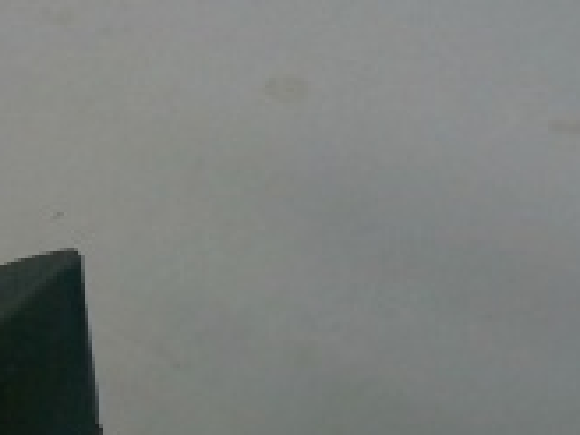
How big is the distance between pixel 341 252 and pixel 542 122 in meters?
0.049

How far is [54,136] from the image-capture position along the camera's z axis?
0.169 meters

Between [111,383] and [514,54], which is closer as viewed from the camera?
[111,383]

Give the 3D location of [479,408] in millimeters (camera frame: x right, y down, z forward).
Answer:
(30, 30, 119)

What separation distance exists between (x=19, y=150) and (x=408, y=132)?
81mm

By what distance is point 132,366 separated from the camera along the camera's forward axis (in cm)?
13.5

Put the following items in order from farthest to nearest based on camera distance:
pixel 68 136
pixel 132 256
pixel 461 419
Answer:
pixel 68 136
pixel 132 256
pixel 461 419

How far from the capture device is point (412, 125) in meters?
0.153

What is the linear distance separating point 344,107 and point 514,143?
36 millimetres

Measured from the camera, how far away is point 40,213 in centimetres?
15.7

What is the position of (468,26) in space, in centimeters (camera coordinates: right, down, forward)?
(4.0, -4.2, 16.6)

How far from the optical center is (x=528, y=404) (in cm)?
11.8

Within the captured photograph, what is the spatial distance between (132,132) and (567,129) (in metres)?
0.089

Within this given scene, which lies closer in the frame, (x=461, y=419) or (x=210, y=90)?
(x=461, y=419)

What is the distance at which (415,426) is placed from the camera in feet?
0.393

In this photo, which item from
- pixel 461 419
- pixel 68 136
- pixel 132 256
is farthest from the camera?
pixel 68 136

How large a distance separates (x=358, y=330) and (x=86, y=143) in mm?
73

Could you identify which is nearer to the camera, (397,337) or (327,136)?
(397,337)

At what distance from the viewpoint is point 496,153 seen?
14.6 centimetres

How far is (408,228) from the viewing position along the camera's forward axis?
0.140m

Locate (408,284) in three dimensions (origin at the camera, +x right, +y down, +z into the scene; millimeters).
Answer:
(21, 12, 134)

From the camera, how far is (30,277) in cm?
8.3
